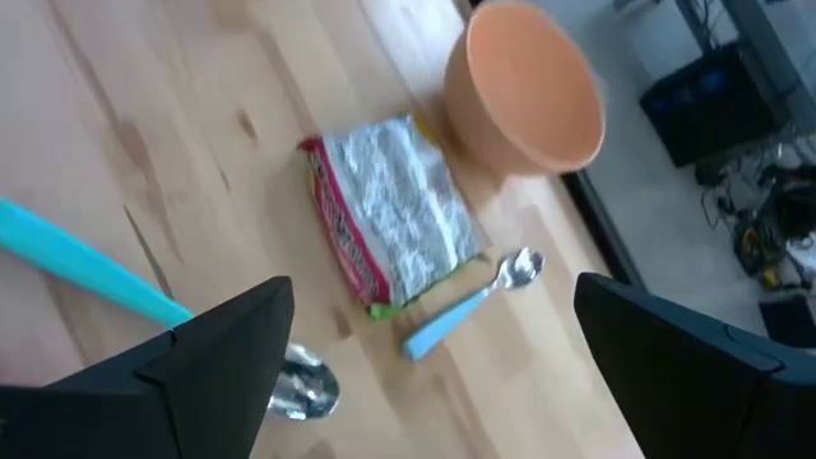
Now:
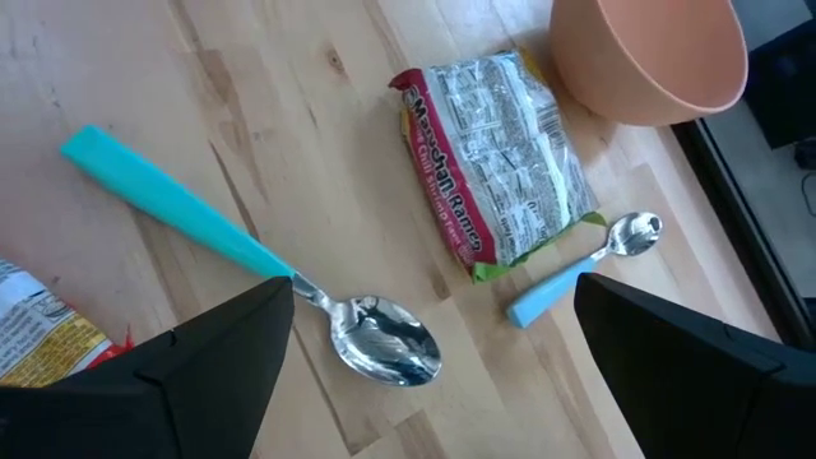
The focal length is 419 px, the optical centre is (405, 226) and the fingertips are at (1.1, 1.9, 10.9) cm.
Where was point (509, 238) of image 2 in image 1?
[401, 283]
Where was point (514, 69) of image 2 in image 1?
[406, 135]
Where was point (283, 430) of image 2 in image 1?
out of view
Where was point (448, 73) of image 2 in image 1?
[345, 142]
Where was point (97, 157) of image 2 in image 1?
[11, 230]
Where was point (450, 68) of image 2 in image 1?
[348, 137]
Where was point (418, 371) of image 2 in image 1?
[315, 405]
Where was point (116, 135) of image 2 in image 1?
[31, 208]
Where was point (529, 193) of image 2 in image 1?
[419, 242]
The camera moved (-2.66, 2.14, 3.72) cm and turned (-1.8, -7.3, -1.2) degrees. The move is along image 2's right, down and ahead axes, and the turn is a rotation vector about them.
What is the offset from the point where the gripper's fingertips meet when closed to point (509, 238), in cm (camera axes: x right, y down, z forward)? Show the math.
In image 1: (401, 283)
Lens distortion: small
Without the rotation = (401, 283) rotated by (1.8, 7.3, 1.2) degrees = (453, 270)
Shift in x = 453 − 509 = -56 px
Pixels from centre = 453 − 405 = 48 px
Depth = (focal length × move right − pixels from centre × move ahead) ÷ shift = (419 × (-2.66) − 48 × 3.72) ÷ (-56) = (-1114.54 − 178.56) ÷ (-56) = -1293.1 ÷ (-56) = 23.1 cm
Right of the camera = (x − centre x) × depth ÷ focal length = (509 − 405) × 23.1 ÷ 419 = 5.7 cm
Down from the camera = (y − centre y) × depth ÷ focal length = (238 − 226) × 23.1 ÷ 419 = 0.7 cm
From the fingertips = (right, down, depth) − fingertips = (5.7, 0.7, 23.1) − (1.1, 1.9, 10.9) = (4.6, -1.2, 12.2) cm
Is that point where the fingertips would close? no
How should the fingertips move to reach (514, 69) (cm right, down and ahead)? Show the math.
In image 1: (406, 135)
Lens distortion: small
Without the rotation = (406, 135) rotated by (1.8, 7.3, 1.2) degrees = (462, 121)
Shift in x = 462 − 514 = -52 px
Pixels from centre = 462 − 405 = 57 px
Depth = (focal length × move right − pixels from centre × move ahead) ÷ shift = (419 × (-2.66) − 57 × 3.72) ÷ (-52) = (-1114.54 − 212.04) ÷ (-52) = -1326.58 ÷ (-52) = 25.5 cm
Right of the camera = (x − centre x) × depth ÷ focal length = (514 − 405) × 25.5 ÷ 419 = 6.6 cm
Down from the camera = (y − centre y) × depth ÷ focal length = (69 − 226) × 25.5 ÷ 419 = -9.6 cm
From the fingertips = (right, down, depth) − fingertips = (6.6, -9.6, 25.5) − (1.1, 1.9, 10.9) = (5.5, -11.5, 14.6) cm
Is that point where the fingertips would close? no
